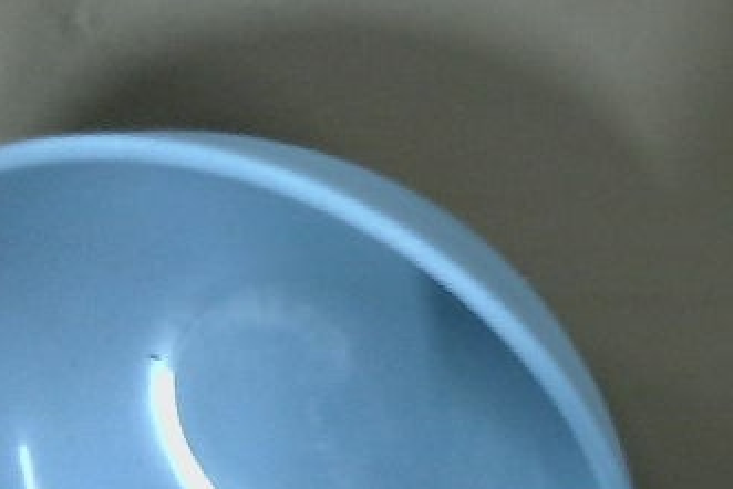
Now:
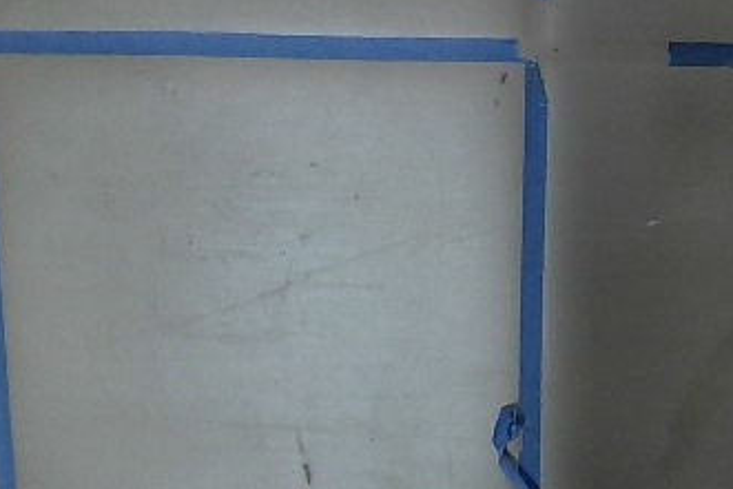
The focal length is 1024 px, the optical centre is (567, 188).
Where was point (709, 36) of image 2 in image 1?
out of view
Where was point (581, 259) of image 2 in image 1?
out of view
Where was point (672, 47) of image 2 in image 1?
out of view
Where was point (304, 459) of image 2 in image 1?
out of view
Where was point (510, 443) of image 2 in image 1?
out of view
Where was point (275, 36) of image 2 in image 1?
out of view
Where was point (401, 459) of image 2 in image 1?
out of view
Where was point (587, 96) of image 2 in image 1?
out of view
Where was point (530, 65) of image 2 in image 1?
out of view
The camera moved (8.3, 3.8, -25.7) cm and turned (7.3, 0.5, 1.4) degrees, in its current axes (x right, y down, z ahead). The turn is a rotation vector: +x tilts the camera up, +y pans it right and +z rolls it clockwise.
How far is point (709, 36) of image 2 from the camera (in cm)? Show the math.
Match in image 1: out of view, so can't triangulate
Estimated depth ≈ 43.8 cm
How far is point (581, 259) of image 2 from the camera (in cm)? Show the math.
Match in image 1: out of view, so can't triangulate
Estimated depth ≈ 45.5 cm
